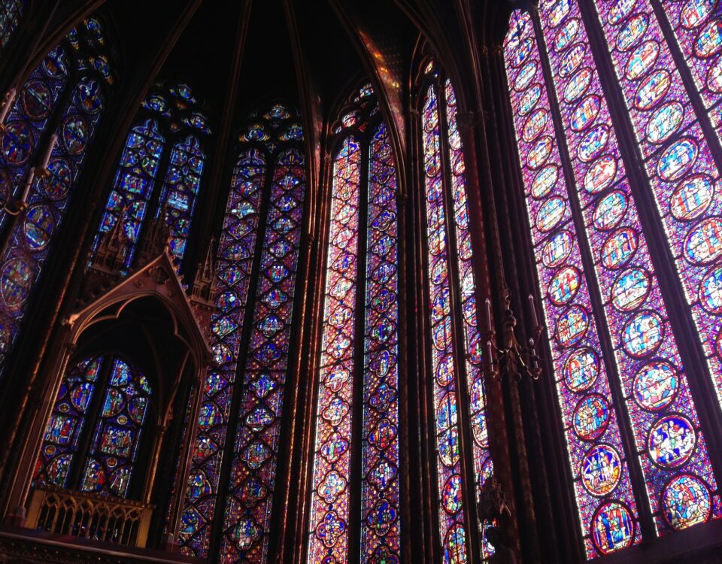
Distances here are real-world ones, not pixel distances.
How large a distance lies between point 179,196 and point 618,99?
882 cm

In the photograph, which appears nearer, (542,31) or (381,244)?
(542,31)

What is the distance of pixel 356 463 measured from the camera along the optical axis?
11.5 m

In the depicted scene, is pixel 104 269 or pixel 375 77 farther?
pixel 375 77

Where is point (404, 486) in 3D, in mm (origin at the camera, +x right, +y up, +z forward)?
(597, -2820, 10422)

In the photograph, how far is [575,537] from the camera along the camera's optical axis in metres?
7.75

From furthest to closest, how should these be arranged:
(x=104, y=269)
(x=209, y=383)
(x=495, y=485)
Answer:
1. (x=209, y=383)
2. (x=104, y=269)
3. (x=495, y=485)

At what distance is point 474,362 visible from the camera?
33.0 feet

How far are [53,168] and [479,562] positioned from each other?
31.6ft

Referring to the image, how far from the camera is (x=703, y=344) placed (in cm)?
722

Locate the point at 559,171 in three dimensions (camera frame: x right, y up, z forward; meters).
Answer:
(2.64, 1.46, 10.02)

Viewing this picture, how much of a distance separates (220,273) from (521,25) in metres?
6.94

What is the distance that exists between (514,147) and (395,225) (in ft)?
10.2

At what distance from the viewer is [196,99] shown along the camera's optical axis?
53.5ft

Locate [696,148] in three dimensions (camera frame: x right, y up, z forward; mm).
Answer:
(3593, 1432, 8094)

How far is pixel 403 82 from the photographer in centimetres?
1487

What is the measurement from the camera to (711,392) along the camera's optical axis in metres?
6.93

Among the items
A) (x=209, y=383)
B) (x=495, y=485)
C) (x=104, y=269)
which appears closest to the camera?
(x=495, y=485)

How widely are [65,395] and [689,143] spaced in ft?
31.7

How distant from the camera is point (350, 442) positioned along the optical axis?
11.8 m

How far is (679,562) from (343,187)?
10.2 m

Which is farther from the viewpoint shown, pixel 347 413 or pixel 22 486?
pixel 347 413

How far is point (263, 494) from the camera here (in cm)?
1184
